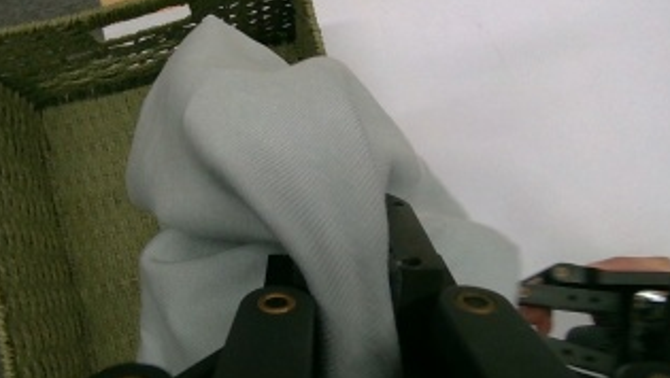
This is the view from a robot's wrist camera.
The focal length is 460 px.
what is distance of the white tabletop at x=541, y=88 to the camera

46.2 centimeters.

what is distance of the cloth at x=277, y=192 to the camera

8.0 centimeters.

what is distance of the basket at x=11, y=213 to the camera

32.2 centimeters.

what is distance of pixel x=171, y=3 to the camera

33.3 centimeters.

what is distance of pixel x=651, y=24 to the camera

48.1 centimeters.

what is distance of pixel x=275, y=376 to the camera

5.7 centimeters.

